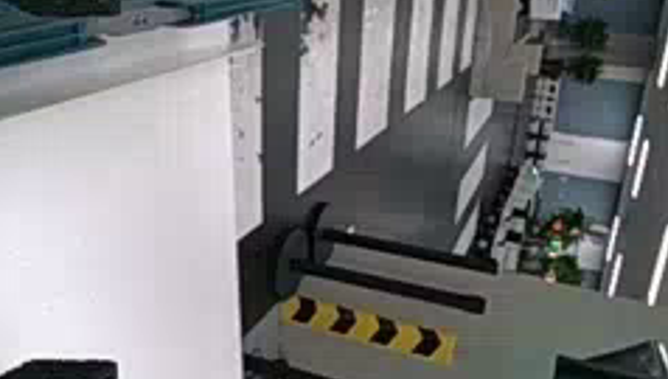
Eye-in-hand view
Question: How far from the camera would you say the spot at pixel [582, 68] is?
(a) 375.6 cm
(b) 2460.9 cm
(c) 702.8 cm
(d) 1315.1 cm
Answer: (d)

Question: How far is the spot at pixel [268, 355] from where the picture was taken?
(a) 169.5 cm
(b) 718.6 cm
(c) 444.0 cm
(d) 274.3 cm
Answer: (d)

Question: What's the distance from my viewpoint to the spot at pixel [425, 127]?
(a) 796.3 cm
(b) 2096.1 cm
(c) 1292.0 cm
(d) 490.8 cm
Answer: (d)

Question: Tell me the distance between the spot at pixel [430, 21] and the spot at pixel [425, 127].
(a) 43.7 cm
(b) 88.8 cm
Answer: (b)

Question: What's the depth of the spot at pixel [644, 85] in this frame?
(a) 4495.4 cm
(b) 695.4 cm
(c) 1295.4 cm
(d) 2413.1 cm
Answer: (c)

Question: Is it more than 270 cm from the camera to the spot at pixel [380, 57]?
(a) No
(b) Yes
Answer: (b)

